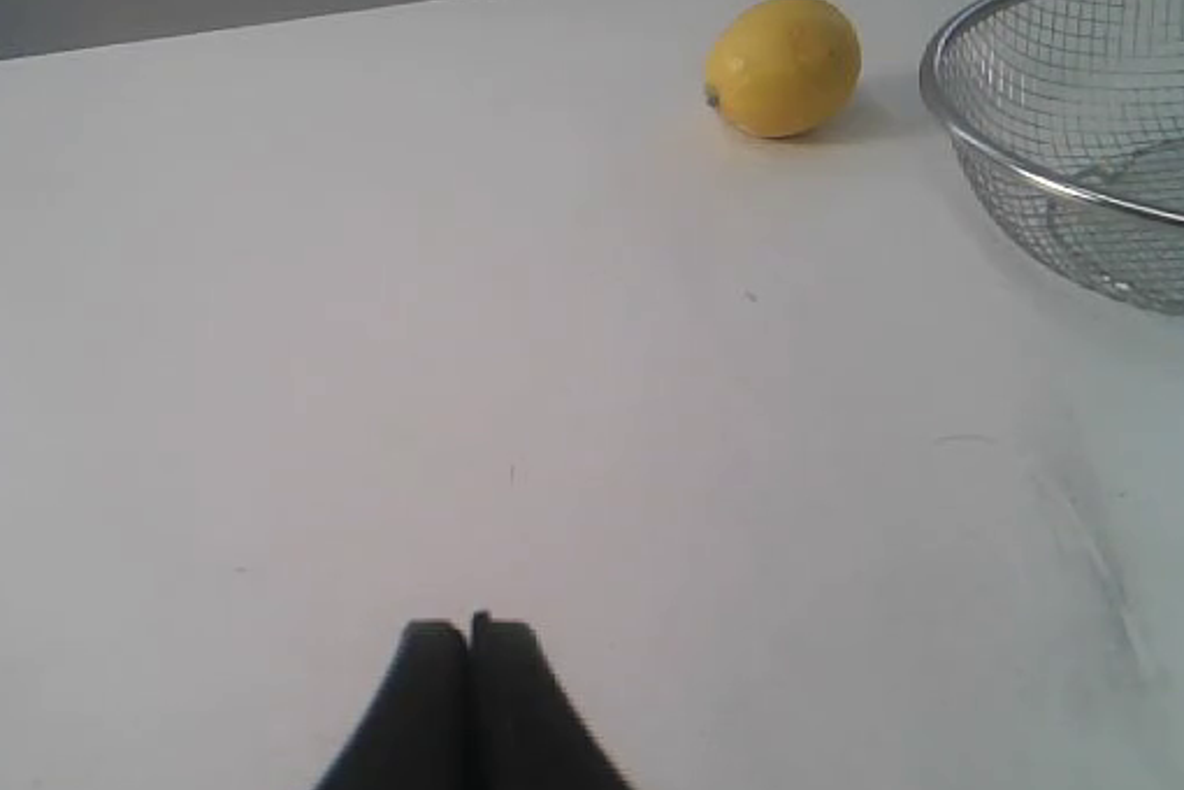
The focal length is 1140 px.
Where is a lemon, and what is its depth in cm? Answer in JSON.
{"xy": [785, 68], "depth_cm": 46.3}
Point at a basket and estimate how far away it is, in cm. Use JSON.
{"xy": [1083, 198], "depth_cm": 32.5}
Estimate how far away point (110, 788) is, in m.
0.285
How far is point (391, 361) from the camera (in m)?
0.406
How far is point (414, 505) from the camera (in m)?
0.348
